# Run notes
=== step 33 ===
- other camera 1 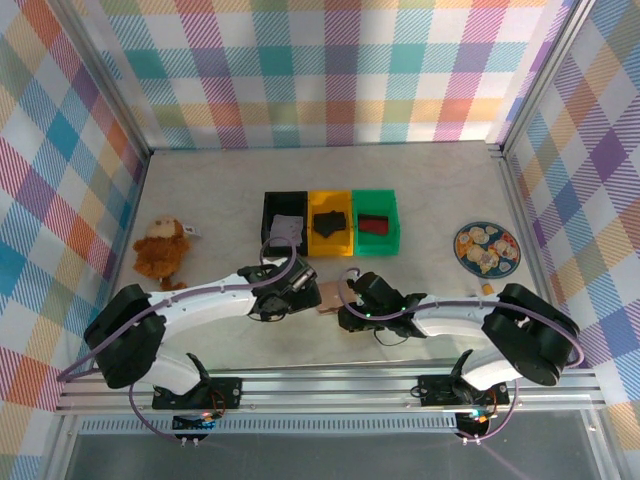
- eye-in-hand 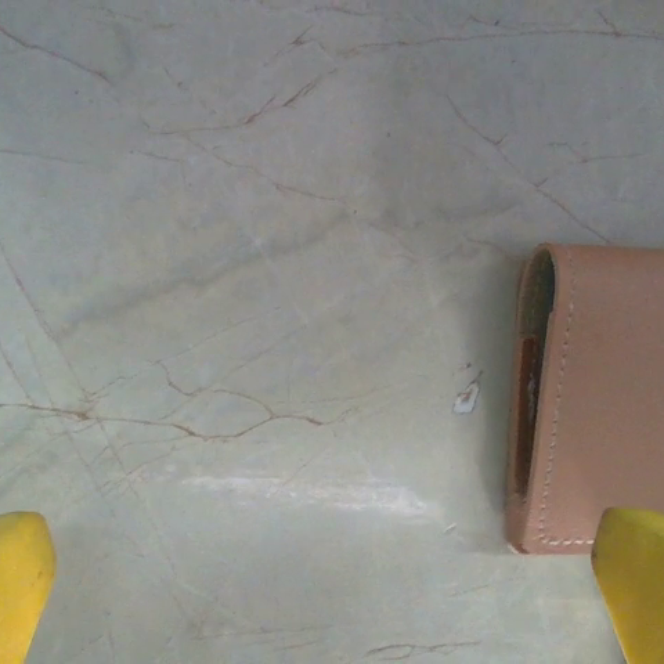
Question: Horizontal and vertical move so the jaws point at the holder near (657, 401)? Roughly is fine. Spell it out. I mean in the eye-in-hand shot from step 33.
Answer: right: eight centimetres / up: zero centimetres

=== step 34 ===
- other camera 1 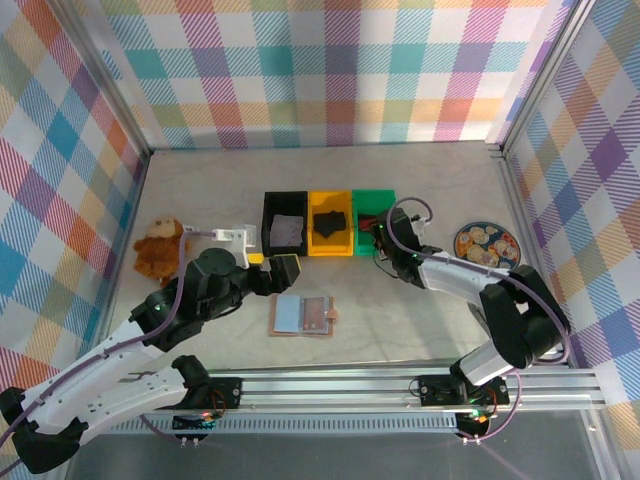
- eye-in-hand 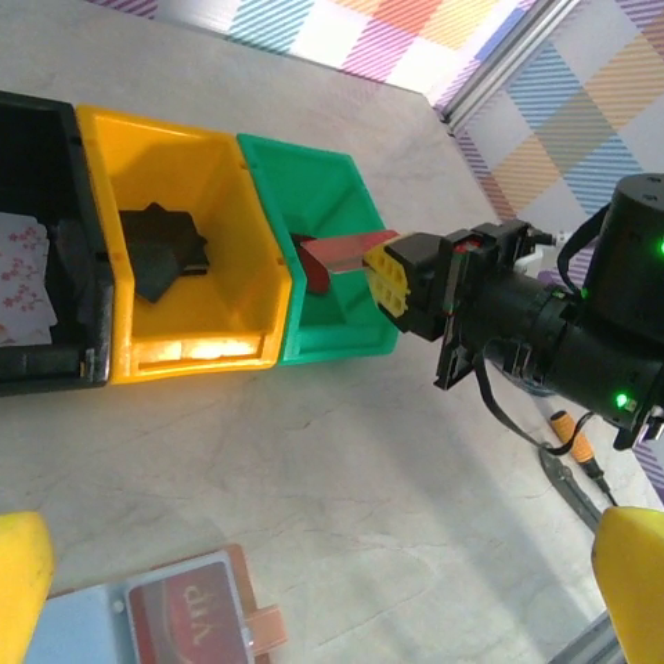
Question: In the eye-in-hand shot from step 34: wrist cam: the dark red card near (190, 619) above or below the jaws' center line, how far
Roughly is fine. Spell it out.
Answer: down: twenty centimetres

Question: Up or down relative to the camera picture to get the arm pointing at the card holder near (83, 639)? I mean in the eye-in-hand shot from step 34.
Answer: down

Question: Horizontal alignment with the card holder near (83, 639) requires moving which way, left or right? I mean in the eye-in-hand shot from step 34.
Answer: left

